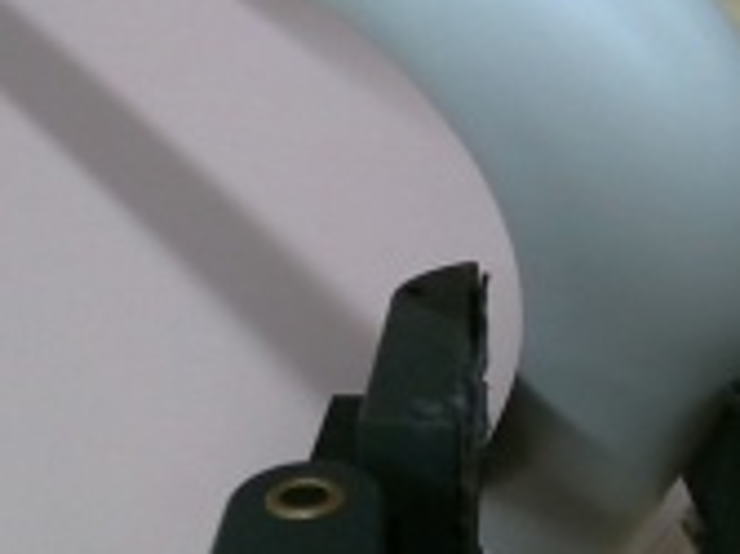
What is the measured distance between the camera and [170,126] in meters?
0.16

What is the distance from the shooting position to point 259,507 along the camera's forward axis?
0.07m

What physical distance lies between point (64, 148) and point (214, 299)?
0.141 ft

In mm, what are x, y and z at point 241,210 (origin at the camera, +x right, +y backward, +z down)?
(-19, -149, -10)

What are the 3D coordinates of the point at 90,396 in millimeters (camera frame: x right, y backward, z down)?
(-37, -136, 16)

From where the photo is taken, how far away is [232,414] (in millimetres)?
129

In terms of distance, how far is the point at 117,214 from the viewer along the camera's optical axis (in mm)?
153

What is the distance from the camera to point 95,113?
166 mm

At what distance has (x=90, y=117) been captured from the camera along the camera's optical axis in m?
0.17

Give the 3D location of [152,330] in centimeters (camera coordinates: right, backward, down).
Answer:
(-3.0, -14.0, 0.8)

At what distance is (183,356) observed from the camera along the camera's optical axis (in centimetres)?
13.6

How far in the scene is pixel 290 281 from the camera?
5.49 inches

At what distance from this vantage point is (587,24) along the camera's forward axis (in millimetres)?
66

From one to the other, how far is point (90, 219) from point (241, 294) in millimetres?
30
